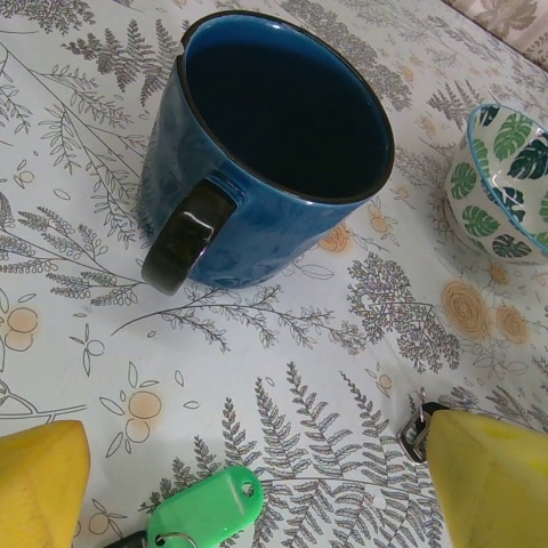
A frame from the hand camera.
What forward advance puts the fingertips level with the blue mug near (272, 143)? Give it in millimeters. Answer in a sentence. In the pointing direction, the distance still to close between the jaws and the blue mug near (272, 143) is 156 mm.
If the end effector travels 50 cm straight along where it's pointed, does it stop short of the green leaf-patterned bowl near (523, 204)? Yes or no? No
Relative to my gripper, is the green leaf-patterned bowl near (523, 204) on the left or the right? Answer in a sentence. In the photo, the green leaf-patterned bowl near (523, 204) is found to the right of the gripper.
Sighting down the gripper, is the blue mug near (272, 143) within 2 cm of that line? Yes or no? No
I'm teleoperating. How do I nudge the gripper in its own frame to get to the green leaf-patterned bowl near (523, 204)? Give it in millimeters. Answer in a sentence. In the gripper's own frame, the offset from the fingertips to the green leaf-patterned bowl near (523, 204) is 204 mm right, 26 mm down and 254 mm forward.
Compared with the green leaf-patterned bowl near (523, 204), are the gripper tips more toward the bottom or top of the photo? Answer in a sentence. The gripper tips are nearer the bottom of the photo than the green leaf-patterned bowl near (523, 204).
